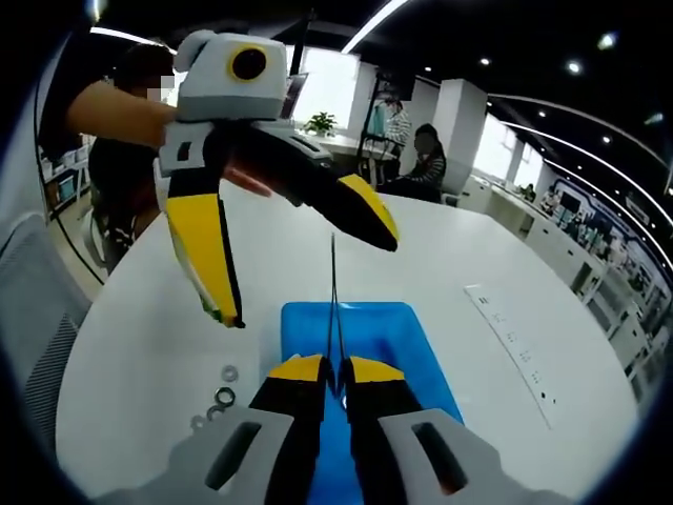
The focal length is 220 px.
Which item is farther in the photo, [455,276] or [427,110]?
[427,110]

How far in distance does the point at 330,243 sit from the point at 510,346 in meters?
0.340

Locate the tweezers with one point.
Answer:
(333, 295)

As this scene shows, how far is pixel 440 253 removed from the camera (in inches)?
16.83

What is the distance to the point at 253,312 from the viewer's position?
0.740 feet

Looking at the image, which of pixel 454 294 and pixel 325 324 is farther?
pixel 454 294

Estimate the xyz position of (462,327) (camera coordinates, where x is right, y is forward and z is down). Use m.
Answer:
(0.170, 0.259, 0.098)

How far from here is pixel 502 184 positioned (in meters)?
4.045

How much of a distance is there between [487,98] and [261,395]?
498.2 cm

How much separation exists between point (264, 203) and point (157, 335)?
36.4cm

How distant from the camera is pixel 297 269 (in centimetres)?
30.1

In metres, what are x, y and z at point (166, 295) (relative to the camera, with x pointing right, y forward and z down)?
(-0.209, 0.209, 0.047)

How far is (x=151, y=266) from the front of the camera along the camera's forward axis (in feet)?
0.776

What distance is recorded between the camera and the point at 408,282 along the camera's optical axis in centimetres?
32.4

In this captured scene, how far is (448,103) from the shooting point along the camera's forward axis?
3012 mm

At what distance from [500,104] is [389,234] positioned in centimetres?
533.0

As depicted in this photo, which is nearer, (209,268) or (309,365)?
(209,268)

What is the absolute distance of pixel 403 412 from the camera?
5.8 centimetres
